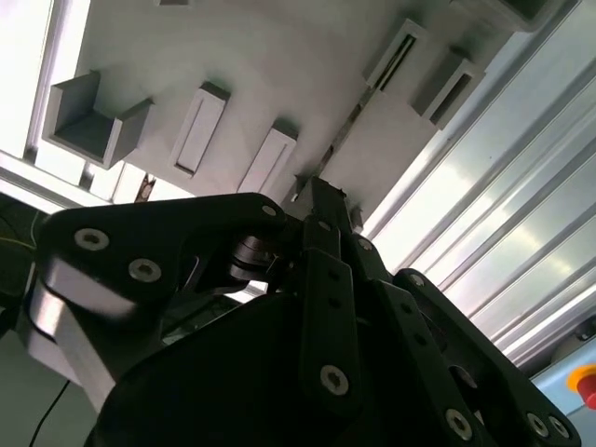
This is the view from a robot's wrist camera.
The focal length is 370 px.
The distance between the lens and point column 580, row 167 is 242 millimeters.
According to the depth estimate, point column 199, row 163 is 242 millimeters from the camera.
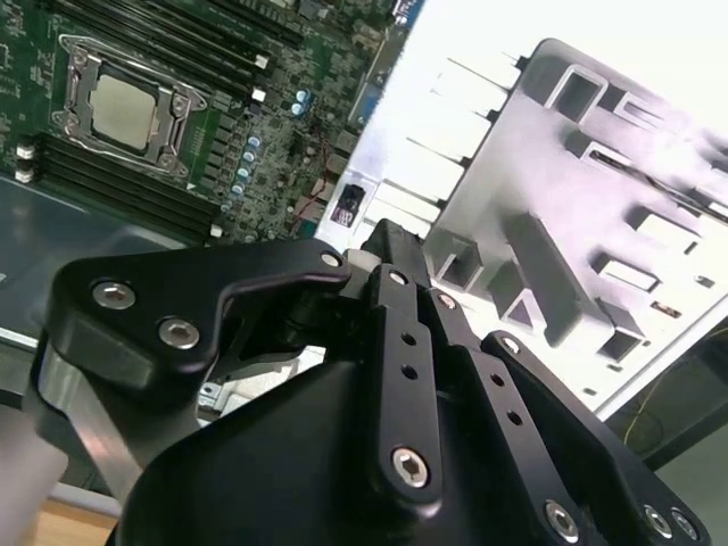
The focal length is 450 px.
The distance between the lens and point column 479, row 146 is 347 millimeters.
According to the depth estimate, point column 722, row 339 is 1431 millimeters from the camera.
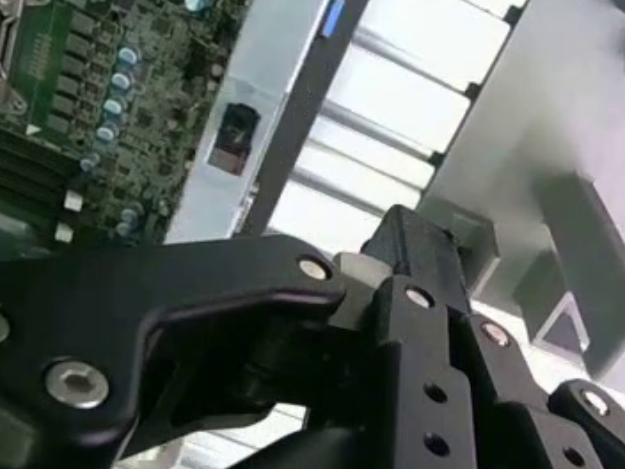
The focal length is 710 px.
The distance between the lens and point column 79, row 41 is 333 millimeters.
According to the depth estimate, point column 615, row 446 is 108 millimeters from the camera.
